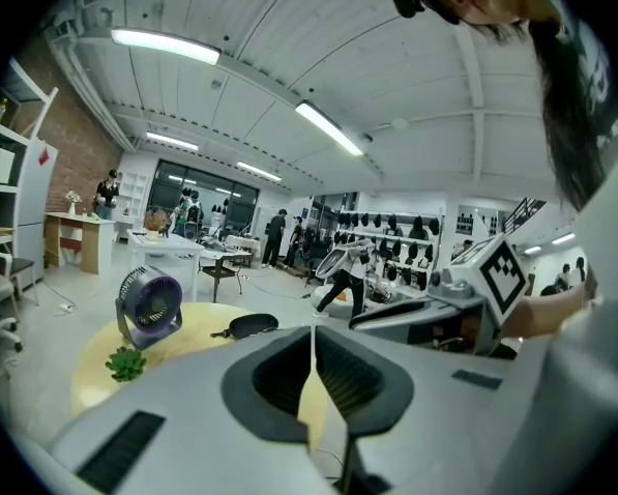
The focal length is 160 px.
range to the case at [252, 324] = 0.5 m
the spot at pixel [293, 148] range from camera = 3.0 m
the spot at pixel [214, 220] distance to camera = 4.4 m
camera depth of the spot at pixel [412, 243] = 2.2 m
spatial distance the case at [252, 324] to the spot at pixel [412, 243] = 2.5 m
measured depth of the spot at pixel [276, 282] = 3.3 m
